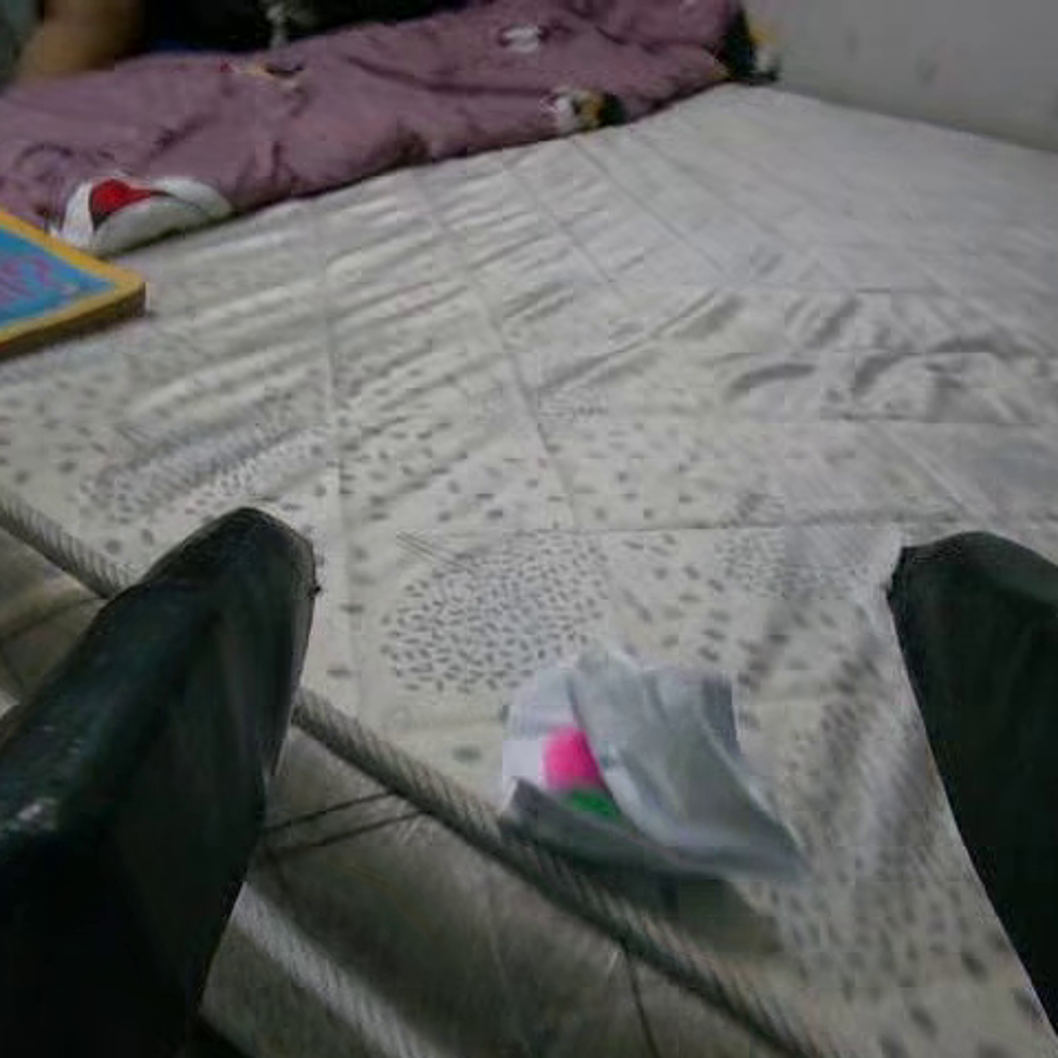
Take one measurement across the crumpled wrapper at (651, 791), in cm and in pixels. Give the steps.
Actual size: about 5.5 cm
Edge pixels: (637, 867), (674, 668)
Apparent size = sqrt((674 - 637)^2 + (867 - 668)^2) = 202 px
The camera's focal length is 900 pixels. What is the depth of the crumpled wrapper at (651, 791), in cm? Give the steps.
Depth = focal length * actual size / apparent size = 900 * 5.5 / 202 = 24.5 cm
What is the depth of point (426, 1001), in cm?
25.9
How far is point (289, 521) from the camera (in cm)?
36.5
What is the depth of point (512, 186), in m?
0.80
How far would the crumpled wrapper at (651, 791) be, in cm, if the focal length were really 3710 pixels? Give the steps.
Depth = focal length * actual size / apparent size = 3710 * 5.5 / 202 = 101.0 cm
